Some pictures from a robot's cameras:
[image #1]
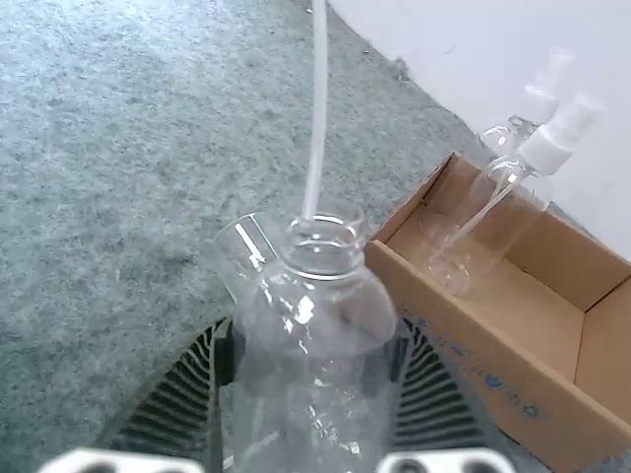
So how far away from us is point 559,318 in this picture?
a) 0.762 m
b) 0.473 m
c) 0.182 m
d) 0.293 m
d)
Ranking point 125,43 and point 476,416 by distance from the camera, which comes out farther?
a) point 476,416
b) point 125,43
b)
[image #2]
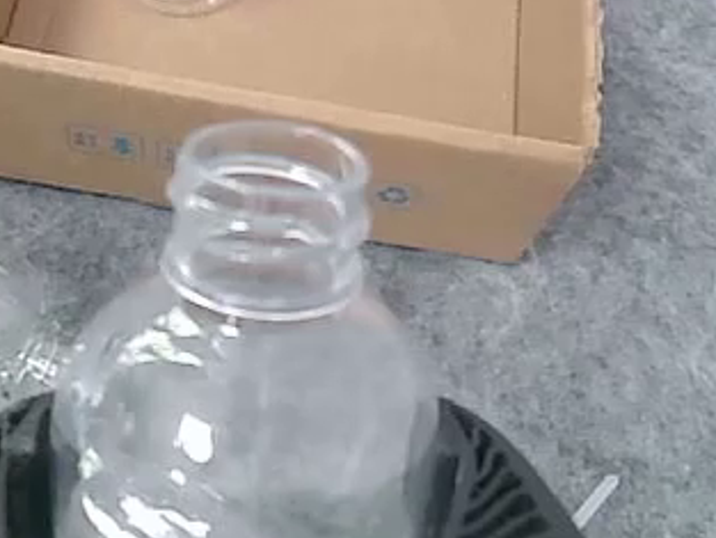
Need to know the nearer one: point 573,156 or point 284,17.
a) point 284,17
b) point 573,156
b)
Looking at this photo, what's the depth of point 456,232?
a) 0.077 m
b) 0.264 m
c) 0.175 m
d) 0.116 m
b)
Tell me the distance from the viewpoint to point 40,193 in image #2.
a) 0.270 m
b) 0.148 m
a)
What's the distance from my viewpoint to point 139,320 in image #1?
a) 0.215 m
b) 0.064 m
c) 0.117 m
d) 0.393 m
a)
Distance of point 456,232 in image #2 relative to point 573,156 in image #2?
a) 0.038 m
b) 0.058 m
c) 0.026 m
a)
